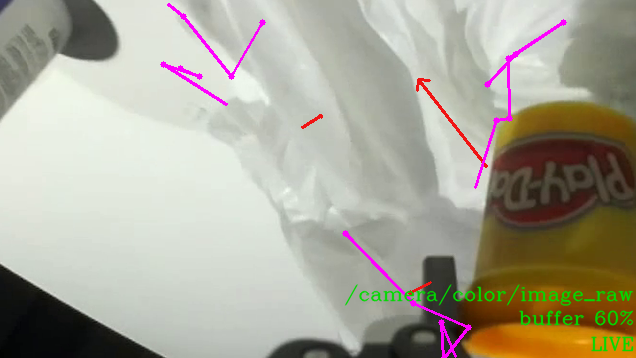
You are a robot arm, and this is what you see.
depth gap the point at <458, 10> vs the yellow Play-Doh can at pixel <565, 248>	5.6 cm
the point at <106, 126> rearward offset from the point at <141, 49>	5.4 cm
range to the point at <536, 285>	14.1 cm
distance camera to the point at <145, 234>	41.8 cm
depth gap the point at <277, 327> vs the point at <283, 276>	6.4 cm
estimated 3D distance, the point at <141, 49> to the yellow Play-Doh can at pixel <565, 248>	19.3 cm
